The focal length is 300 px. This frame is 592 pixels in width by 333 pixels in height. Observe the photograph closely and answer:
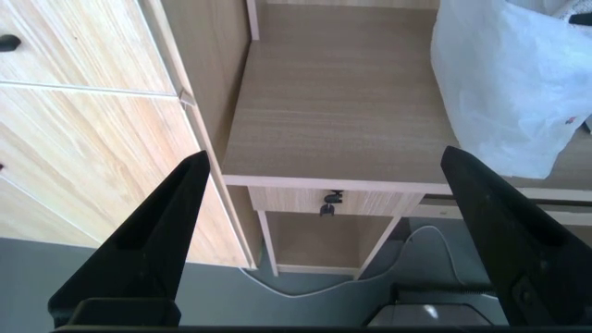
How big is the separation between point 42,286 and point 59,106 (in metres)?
0.960

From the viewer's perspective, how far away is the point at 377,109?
51.5 centimetres

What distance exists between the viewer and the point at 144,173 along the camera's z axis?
21.33 inches

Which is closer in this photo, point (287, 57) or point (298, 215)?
point (287, 57)

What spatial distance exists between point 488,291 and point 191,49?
115.2cm

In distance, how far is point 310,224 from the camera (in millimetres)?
1041

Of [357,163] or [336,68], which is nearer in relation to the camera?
[357,163]

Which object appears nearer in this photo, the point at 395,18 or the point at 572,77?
the point at 572,77

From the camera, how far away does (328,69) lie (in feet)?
1.869

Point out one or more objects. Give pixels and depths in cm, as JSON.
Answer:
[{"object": "bag", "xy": [518, 83], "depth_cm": 34.3}, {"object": "table", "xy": [334, 110], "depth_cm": 51.2}]

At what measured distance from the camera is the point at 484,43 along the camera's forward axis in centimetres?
35.4

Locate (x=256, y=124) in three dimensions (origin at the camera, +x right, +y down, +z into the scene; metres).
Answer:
(-0.059, -0.082, 0.494)

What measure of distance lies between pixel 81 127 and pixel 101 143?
3.8 cm

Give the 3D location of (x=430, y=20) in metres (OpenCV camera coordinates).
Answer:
(0.302, -0.340, 0.666)

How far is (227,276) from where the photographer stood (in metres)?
1.045

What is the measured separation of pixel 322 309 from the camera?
3.240 ft

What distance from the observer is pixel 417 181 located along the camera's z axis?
437 millimetres

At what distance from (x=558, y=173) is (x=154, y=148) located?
0.606 metres
